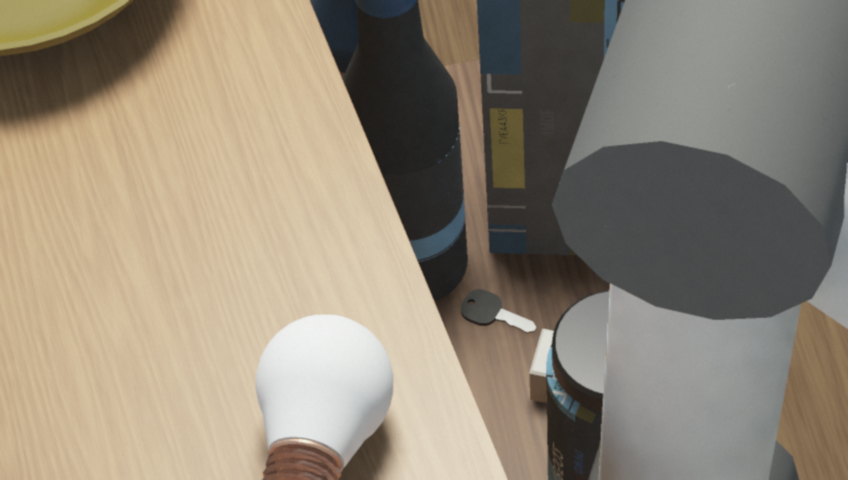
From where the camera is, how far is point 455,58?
235.6 centimetres

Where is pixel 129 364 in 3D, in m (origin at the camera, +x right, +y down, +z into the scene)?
(-0.106, 0.045, 0.798)

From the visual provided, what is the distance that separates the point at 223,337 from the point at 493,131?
347 millimetres

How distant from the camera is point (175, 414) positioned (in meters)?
0.785

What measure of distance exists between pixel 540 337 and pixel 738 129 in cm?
53.6

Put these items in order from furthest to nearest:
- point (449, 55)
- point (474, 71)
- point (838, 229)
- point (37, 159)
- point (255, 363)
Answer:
point (449, 55)
point (474, 71)
point (37, 159)
point (255, 363)
point (838, 229)

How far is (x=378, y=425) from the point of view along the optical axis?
2.481ft

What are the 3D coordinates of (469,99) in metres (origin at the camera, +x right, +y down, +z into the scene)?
(0.026, -0.080, 1.272)

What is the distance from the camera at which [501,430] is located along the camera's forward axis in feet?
3.743

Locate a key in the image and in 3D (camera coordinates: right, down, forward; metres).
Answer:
(491, 311), at (0.036, 0.038, 1.181)

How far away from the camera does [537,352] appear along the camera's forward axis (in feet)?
3.722

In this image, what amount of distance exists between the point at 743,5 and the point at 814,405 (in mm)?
1486

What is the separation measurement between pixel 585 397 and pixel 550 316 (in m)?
0.189

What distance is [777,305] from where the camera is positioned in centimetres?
65.4

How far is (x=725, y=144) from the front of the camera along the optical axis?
0.608m

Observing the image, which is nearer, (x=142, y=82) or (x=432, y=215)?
(x=142, y=82)

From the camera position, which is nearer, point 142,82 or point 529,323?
point 142,82

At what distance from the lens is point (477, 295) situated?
1.188 m
